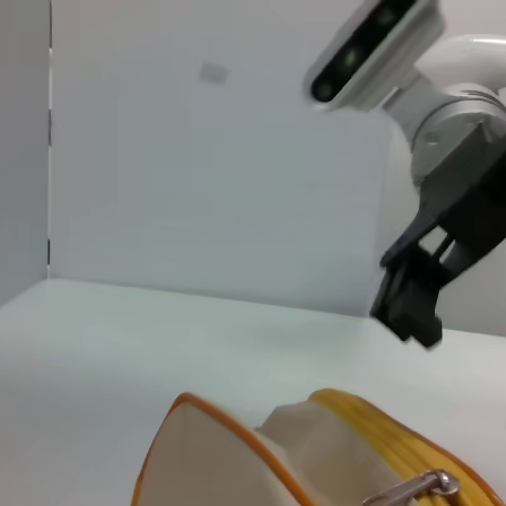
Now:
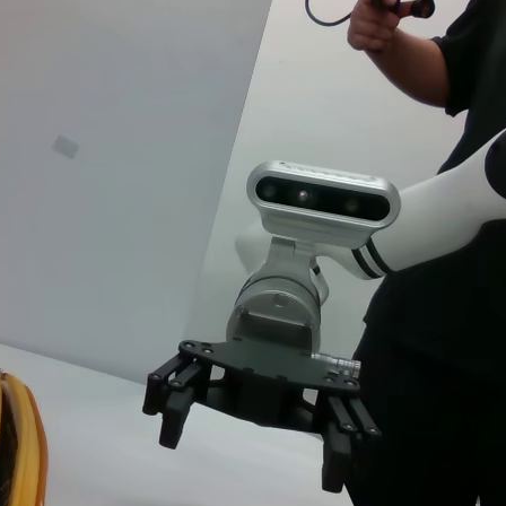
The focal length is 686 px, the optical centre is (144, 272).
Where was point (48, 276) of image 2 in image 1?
[216, 216]
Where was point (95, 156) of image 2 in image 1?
[247, 77]
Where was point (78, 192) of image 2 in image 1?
[235, 121]
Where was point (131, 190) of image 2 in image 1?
[293, 107]
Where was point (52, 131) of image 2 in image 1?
[196, 60]
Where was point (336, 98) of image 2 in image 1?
out of view
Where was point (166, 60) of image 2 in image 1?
out of view
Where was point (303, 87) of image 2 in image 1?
out of view
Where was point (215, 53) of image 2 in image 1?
out of view
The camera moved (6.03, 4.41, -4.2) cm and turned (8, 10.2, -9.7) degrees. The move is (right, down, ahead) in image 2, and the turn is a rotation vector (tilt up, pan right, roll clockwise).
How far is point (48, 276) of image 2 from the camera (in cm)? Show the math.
In image 1: (216, 216)
Lens distortion: small
With the camera's turn undone = (216, 216) rotated by (-8, -10.2, 9.7) degrees = (94, 314)
Parallax in x = 94 − 48 = 46 px
Pixels from centre = 94 − 144 = -50 px
Depth = (focal length × move right − pixels from centre × move ahead) / parallax = (686 × 6.03 − (-50) × (-4.2)) / 46 = (4136.58 − 210) / 46 = 3926.58 / 46 = 85.4 cm
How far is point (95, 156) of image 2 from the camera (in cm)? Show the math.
In image 1: (247, 77)
Lens distortion: small
With the camera's turn undone = (247, 77) rotated by (-8, -10.2, 9.7) degrees = (145, 188)
Parallax in x = 145 − 95 = 50 px
Pixels from centre = 145 − 144 = 1 px
Depth = (focal length × move right − pixels from centre × move ahead) / parallax = (686 × 6.03 − 1 × (-4.2)) / 50 = (4136.58 − (-4.2)) / 50 = 4140.78 / 50 = 82.8 cm
